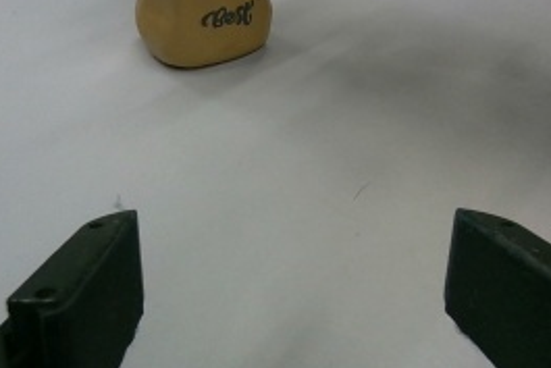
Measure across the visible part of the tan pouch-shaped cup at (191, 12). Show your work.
Actual size ~ 8.0 cm
Endpoints: (136, 12), (271, 12)
Size in pixels = 271 - 136 = 135 px
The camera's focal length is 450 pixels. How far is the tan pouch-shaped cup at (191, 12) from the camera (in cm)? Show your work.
Depth = focal length * actual size / size in pixels = 450 * 8.0 / 135 = 26.7 cm
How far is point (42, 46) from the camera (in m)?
0.28
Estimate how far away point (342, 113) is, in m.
0.25
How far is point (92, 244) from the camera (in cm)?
8.2
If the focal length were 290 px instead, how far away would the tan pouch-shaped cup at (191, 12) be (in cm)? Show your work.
Depth = focal length * actual size / size in pixels = 290 * 8.0 / 135 = 17.2 cm
